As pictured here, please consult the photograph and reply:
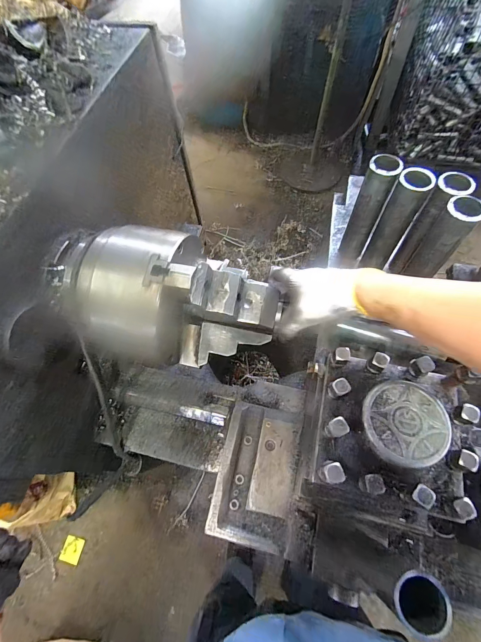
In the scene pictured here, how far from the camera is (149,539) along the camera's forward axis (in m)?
1.175

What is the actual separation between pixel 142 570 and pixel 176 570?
0.441 feet

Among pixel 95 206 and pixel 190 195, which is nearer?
pixel 95 206

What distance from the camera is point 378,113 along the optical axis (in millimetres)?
1794

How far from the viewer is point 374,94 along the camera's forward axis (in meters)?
1.731

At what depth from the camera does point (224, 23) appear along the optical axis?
5.689 feet

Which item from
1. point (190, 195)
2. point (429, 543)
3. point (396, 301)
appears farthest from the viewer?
point (190, 195)

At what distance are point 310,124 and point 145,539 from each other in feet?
8.170

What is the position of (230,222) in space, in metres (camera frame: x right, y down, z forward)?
(-0.064, -0.610, 1.861)

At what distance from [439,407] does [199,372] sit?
18.39 inches

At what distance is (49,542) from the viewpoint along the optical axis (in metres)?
1.166

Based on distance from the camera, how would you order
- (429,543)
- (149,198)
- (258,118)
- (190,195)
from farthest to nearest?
(258,118)
(190,195)
(149,198)
(429,543)

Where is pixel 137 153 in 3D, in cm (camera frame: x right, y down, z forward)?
(-20.6, -33.4, 60.2)

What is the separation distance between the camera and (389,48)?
154.5 centimetres

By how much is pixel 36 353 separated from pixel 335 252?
1.771 ft

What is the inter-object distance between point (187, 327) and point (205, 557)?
1109 millimetres

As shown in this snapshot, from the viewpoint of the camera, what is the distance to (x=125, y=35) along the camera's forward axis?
0.548 meters

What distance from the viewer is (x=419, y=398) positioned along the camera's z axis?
0.307 metres

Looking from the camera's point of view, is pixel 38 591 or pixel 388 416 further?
pixel 38 591

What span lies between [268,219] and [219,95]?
3.027ft

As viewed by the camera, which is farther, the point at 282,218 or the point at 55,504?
the point at 282,218

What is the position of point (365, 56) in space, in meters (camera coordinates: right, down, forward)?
(0.670, -1.413, 1.607)

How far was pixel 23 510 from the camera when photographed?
0.858 m
